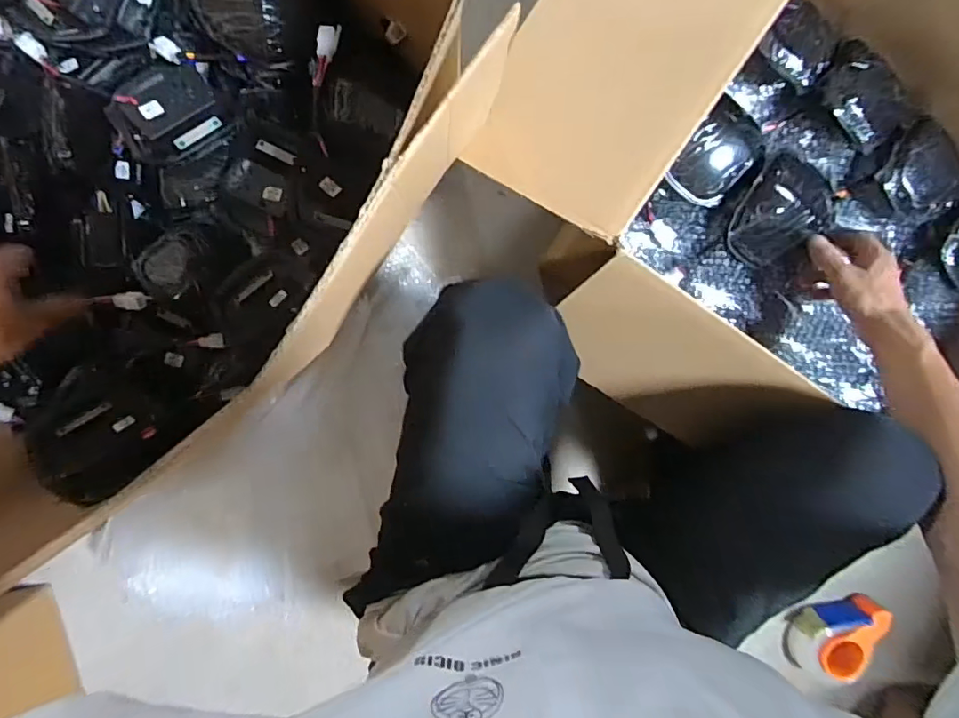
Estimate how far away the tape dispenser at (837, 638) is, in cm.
93.1
